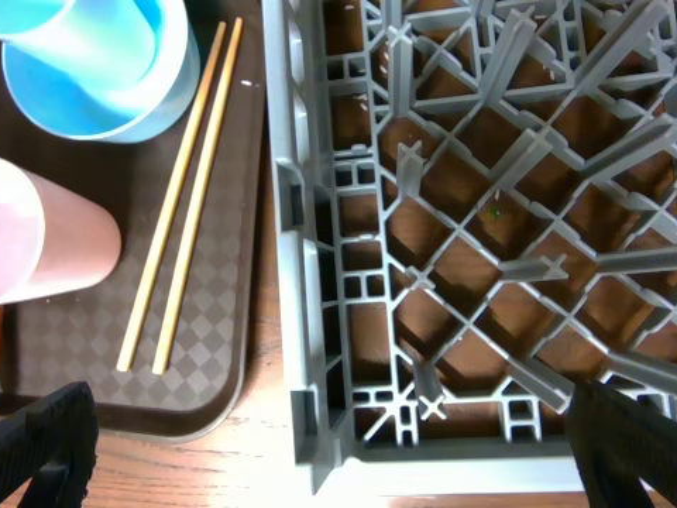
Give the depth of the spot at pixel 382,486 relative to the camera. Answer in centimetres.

About 24.7 cm from the camera.

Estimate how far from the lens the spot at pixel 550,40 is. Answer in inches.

About 10.6 in from the camera.

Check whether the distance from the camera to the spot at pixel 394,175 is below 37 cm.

yes

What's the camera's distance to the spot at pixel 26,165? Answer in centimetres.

31.9 cm or so.

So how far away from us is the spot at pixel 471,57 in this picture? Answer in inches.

It's roughly 10.8 in from the lens.

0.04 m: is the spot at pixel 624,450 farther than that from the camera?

yes

